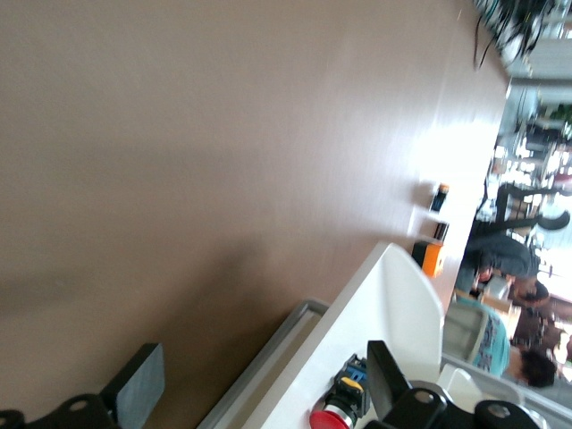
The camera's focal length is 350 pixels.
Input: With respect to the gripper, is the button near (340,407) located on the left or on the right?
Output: right
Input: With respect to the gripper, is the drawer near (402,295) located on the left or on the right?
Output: right
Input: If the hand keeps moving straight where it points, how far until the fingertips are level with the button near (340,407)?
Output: approximately 0.099m
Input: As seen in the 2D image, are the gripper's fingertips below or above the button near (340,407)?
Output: above
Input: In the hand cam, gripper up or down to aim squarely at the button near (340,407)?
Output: down
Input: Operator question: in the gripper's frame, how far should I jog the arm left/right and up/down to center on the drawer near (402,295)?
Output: right: 0.126m; down: 0.033m
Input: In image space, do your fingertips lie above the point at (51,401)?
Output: yes
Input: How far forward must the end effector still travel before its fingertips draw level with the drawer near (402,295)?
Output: approximately 0.186m
